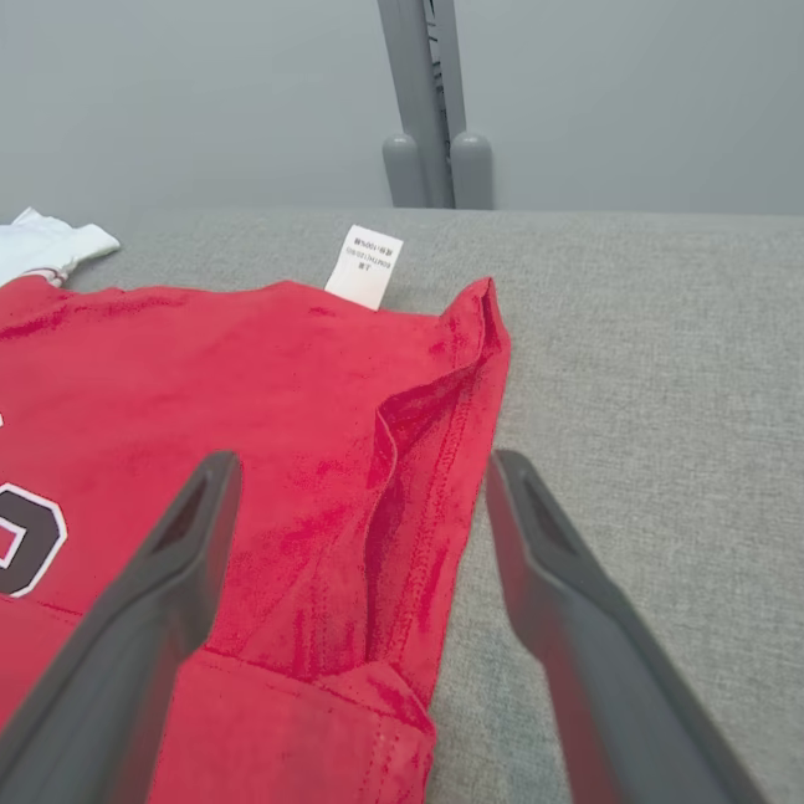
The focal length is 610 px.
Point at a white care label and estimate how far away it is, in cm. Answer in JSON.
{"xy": [370, 251], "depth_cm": 25.9}
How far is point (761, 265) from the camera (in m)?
0.25
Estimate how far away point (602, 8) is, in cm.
46.7
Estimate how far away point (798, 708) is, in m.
0.15
